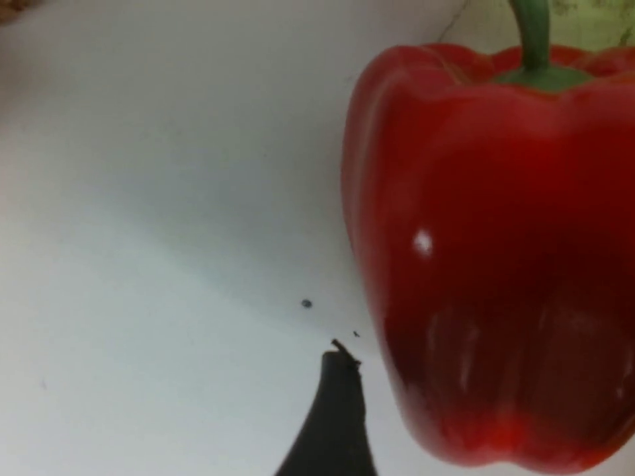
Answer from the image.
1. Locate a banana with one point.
This image doesn't seem to have a banana in it.
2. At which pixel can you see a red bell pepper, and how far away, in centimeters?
(519, 250), 8.3 centimetres
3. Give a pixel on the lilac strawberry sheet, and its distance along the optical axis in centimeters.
The camera can't see the lilac strawberry sheet from here.
